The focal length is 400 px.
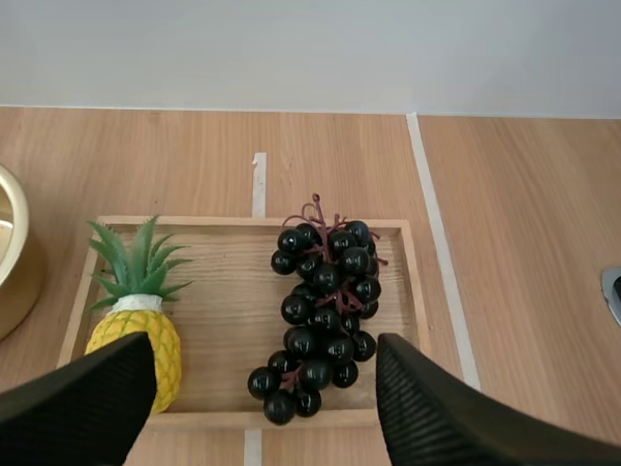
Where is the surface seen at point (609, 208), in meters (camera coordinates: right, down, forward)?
(0.296, -0.025, 0.392)

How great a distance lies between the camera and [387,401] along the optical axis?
0.337 ft

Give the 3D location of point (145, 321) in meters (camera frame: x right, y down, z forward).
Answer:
(-0.105, 0.056, 0.252)

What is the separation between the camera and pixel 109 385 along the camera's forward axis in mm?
92

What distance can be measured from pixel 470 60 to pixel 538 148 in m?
0.125

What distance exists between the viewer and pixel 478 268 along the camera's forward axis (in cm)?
35.1

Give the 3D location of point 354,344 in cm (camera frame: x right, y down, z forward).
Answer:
(3.0, 7.6, 27.2)

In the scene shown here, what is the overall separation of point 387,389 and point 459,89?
0.389m

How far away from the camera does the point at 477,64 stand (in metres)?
0.390

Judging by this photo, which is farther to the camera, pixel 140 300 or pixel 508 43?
pixel 508 43

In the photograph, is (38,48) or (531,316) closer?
(531,316)

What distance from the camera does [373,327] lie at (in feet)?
1.018

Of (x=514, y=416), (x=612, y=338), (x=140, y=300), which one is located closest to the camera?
(x=514, y=416)

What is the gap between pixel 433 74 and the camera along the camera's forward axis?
399mm

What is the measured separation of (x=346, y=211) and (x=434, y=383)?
0.973 feet

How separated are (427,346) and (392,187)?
162 millimetres

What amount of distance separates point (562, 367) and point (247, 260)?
266 millimetres

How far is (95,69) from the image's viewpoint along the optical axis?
0.381 meters

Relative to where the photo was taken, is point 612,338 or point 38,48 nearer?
point 612,338

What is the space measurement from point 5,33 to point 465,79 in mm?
423

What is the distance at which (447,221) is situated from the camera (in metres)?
0.374

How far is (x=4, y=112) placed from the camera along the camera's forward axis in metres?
0.410

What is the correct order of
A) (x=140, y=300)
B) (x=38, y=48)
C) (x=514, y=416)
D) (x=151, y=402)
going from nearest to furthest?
1. (x=514, y=416)
2. (x=151, y=402)
3. (x=140, y=300)
4. (x=38, y=48)
